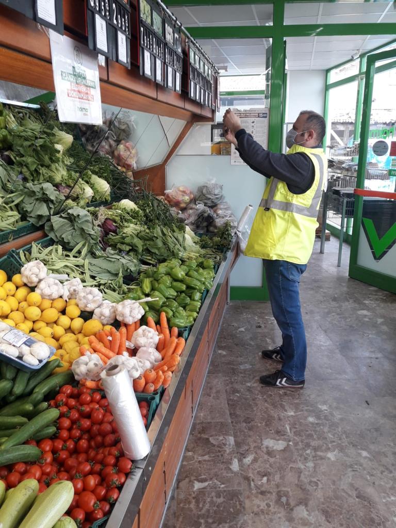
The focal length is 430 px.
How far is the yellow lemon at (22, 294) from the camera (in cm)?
211.5
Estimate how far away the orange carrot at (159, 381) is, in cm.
171.4
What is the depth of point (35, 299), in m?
2.076
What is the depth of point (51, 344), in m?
2.006
